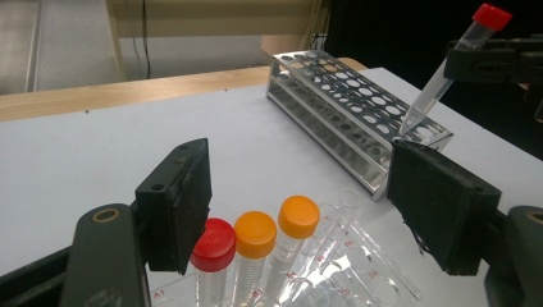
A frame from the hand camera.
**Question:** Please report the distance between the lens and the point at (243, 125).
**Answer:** 39.5cm

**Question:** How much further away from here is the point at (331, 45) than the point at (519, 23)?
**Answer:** 65.5cm

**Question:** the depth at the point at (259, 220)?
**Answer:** 13.5cm

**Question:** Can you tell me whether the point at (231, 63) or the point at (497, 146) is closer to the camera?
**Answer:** the point at (497, 146)

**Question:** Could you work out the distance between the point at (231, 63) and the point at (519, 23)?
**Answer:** 173.2cm

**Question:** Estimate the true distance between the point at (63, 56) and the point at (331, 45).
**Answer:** 174.2cm

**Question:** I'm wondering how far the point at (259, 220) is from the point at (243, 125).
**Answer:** 27.2cm

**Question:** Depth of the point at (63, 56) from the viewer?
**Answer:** 183.6cm

